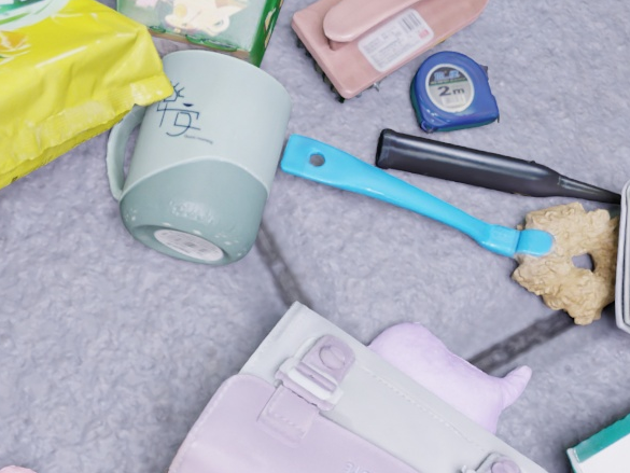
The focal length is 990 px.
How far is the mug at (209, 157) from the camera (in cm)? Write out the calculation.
Opposite edges: (198, 50), (198, 263)
Physical size across the view ~ 12.9 cm
Size in pixels = 263 - 50 = 213 px
Distance from the camera = focal length * physical size / size in pixels = 990 * 12.9 / 213 = 60.0 cm
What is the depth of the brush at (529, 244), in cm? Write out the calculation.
Opposite edges: (294, 133), (613, 298)
Physical size across the view ~ 23.5 cm
Size in pixels = sqrt((613 - 294)**2 + (298 - 133)**2) = 359 px
Distance from the camera = focal length * physical size / size in pixels = 990 * 23.5 / 359 = 64.8 cm
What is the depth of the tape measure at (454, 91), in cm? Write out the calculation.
Opposite edges: (410, 99), (496, 99)
Physical size across the view ~ 5.8 cm
Size in pixels = 496 - 410 = 86 px
Distance from the camera = focal length * physical size / size in pixels = 990 * 5.8 / 86 = 66.8 cm
